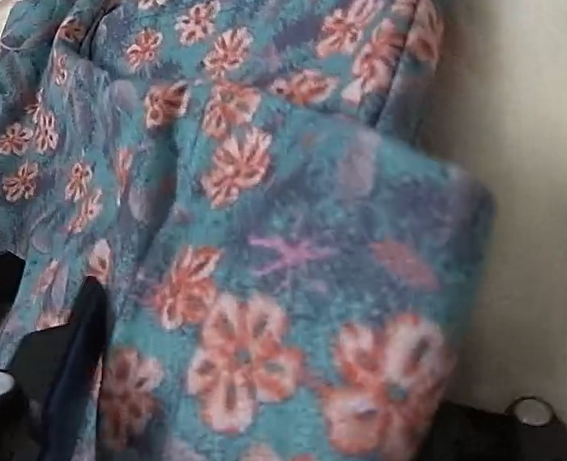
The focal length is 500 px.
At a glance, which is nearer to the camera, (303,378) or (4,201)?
(303,378)

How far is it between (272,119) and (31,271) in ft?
0.360

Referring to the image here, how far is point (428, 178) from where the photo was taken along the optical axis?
0.248ft

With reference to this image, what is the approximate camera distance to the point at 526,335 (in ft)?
0.251

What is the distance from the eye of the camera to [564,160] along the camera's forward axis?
0.084 metres

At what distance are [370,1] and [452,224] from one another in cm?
6.9

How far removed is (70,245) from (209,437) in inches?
3.55

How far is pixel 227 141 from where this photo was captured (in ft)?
0.366

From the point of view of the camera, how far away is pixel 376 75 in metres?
0.102

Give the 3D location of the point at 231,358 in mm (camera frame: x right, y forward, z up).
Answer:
(-9, 86, -23)

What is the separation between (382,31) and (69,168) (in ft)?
0.405

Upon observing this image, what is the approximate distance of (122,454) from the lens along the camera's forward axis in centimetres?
9.6

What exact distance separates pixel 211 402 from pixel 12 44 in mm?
206

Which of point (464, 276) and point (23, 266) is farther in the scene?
point (23, 266)

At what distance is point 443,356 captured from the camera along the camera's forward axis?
6.7 cm

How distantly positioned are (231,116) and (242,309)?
0.159 feet

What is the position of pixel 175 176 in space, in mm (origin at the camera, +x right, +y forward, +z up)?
(-27, 121, 14)

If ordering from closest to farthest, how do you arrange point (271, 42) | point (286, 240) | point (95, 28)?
1. point (286, 240)
2. point (271, 42)
3. point (95, 28)

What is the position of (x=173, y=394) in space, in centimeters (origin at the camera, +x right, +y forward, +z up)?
(-2.0, 9.1, -3.2)

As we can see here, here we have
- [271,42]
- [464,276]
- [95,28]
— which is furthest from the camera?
[95,28]

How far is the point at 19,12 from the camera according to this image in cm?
21.0

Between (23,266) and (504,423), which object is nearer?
(504,423)

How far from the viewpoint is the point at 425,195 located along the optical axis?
7.4cm
